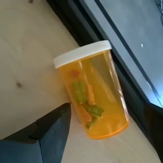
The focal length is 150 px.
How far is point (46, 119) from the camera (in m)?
0.077
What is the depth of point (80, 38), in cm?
14.5
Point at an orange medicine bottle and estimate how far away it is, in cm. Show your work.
Location: (92, 92)
Edge pixels: (79, 47), (107, 137)
Size in the image = sqrt((107 - 79)**2 + (137 - 47)**2) = 94 px
Actual size ~ 6.9 cm
Distance = focal length * actual size / size in the image = 150 * 6.9 / 94 = 11.0 cm
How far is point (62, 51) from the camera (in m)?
0.135
